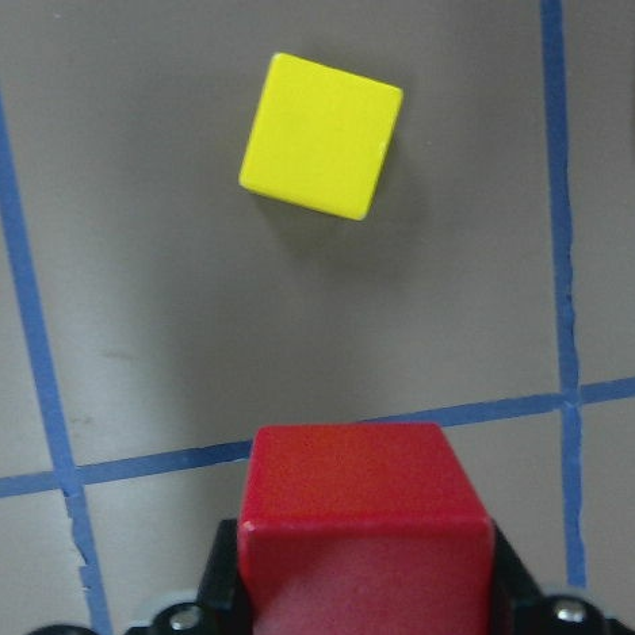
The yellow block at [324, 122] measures 5 centimetres across.
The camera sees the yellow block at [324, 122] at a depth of 23 centimetres.
